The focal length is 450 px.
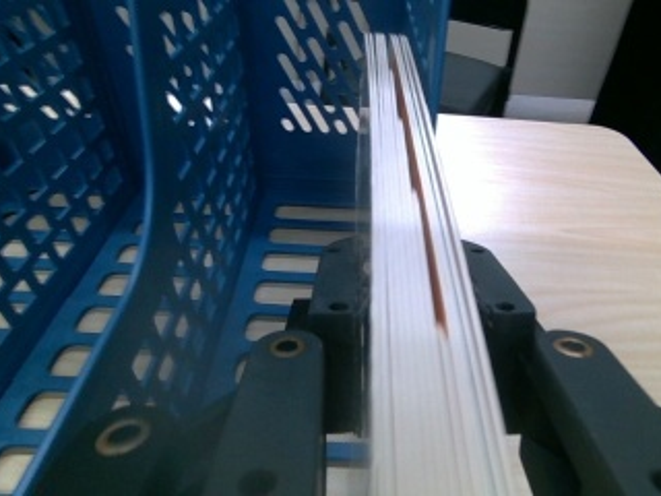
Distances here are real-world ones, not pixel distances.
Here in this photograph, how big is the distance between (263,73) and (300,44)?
2.6 cm

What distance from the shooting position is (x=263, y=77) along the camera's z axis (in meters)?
0.25

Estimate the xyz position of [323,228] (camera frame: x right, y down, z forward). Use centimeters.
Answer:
(-0.4, -1.2, 28.8)

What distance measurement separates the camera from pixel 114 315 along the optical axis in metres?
0.13

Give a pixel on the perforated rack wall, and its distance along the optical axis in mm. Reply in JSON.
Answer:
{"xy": [184, 156], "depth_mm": 166}

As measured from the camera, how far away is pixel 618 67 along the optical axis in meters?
1.11

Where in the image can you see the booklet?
[410,207]

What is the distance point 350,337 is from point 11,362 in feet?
0.64

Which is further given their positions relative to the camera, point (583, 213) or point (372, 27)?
point (583, 213)

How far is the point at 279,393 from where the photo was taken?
0.06 metres

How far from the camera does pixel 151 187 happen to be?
14.0 cm

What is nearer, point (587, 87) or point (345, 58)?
point (345, 58)

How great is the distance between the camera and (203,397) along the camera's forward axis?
0.20 meters

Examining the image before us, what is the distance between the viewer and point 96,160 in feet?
0.86

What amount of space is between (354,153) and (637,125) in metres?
1.12

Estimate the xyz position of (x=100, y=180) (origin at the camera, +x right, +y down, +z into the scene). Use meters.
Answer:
(-0.131, -0.038, 0.266)

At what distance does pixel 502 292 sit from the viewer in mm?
80

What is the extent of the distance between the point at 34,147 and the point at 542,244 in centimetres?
28.3
